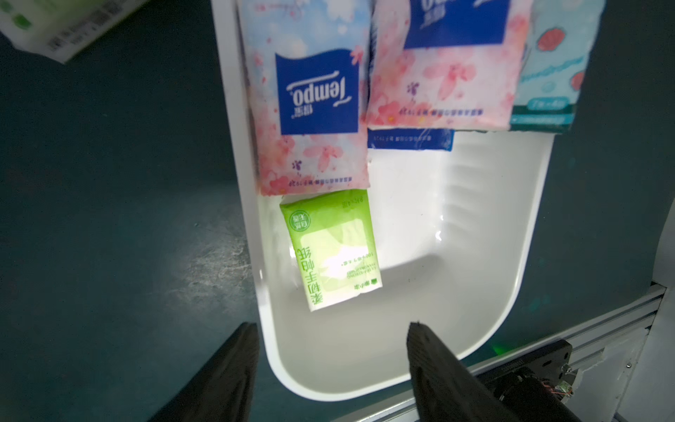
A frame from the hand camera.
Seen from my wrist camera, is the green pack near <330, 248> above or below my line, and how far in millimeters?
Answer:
4 mm up
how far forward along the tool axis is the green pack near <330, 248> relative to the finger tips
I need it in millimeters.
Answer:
52 mm
